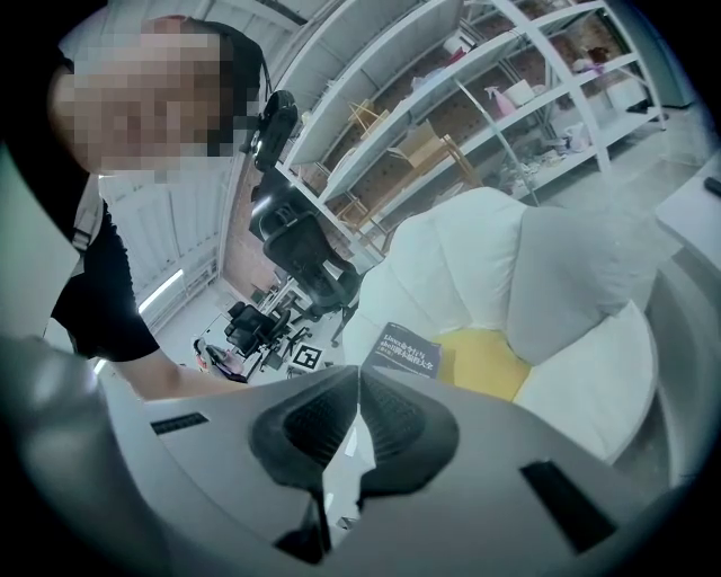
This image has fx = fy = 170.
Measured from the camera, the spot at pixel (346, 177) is 4ft away.
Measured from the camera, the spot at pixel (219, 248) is 10ft away.
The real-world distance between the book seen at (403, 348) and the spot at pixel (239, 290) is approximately 17ft.
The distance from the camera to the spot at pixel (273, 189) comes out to 5ft.
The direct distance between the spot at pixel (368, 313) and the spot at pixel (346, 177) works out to 4ft.
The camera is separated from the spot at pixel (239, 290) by 14ft.
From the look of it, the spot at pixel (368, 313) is 2ft from the camera.
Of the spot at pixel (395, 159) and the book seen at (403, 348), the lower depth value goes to the book seen at (403, 348).
